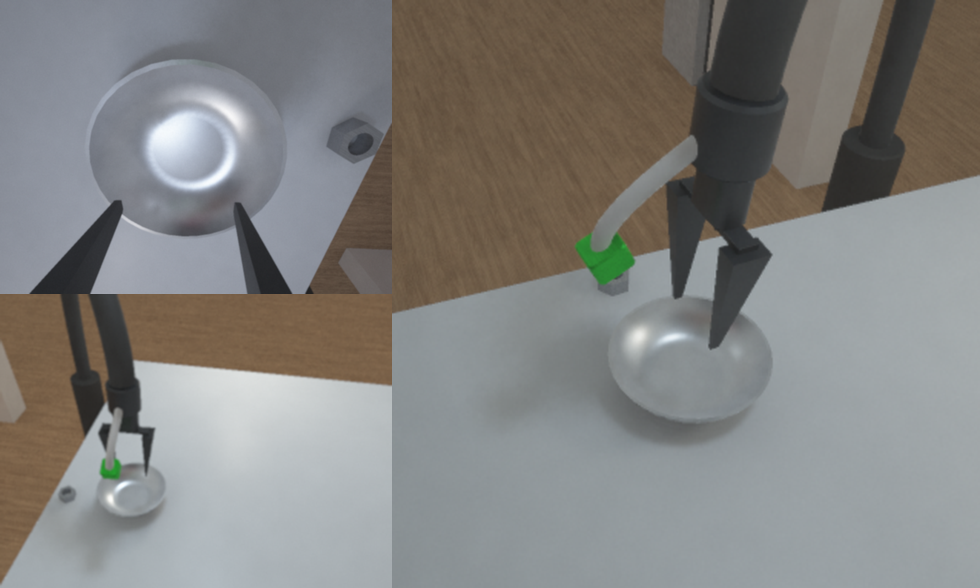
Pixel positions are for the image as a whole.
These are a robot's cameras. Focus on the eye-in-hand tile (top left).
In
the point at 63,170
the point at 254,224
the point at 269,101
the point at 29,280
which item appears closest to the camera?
the point at 269,101

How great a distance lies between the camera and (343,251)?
4.068 ft

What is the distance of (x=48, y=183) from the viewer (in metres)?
0.195

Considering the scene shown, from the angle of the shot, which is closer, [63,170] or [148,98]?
[148,98]

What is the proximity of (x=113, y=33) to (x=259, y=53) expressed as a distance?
0.108 meters

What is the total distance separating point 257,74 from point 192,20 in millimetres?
63

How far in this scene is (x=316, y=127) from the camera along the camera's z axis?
0.177 m

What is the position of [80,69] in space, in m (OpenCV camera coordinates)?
(-0.089, -0.060, 0.154)

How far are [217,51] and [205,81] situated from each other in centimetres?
2.9

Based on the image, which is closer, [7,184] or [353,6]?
[353,6]

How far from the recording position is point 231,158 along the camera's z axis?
0.183 metres

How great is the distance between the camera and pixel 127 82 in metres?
0.125

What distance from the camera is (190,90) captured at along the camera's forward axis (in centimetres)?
15.1

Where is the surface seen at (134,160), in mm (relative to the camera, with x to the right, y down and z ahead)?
(-54, 12, 178)

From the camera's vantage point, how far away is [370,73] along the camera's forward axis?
0.158 metres

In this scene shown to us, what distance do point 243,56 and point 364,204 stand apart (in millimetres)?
1348

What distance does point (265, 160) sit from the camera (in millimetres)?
164
